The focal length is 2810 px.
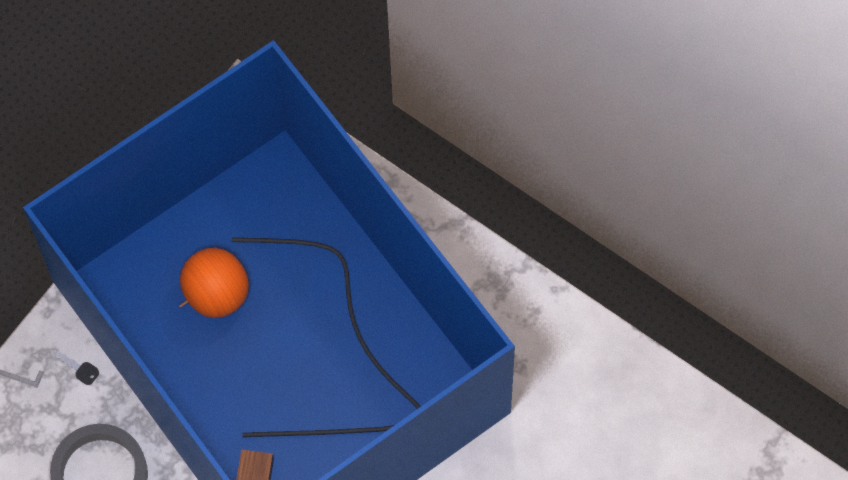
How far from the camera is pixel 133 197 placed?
288.6 cm

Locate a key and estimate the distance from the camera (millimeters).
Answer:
(81, 369), 2911 millimeters

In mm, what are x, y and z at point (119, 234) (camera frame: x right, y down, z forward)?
(-319, -6, 2943)

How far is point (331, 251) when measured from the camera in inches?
116.16

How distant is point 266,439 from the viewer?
288.3cm

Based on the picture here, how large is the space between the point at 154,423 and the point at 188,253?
0.188 m

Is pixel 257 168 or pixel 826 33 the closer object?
pixel 826 33

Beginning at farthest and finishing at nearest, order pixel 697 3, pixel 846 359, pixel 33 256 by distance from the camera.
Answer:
pixel 33 256
pixel 846 359
pixel 697 3

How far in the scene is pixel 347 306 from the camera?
9.621ft

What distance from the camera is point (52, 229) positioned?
9.250 ft

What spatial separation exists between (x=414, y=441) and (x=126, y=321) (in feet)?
1.229

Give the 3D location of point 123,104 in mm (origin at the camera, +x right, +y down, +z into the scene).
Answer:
(-399, -180, 3733)

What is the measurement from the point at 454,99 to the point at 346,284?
0.677m

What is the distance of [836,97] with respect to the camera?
2.843 metres

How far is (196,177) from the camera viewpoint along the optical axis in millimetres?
2951

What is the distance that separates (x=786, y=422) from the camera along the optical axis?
356.9cm

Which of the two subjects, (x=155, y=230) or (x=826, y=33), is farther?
(x=155, y=230)

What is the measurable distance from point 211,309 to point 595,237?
0.891 m
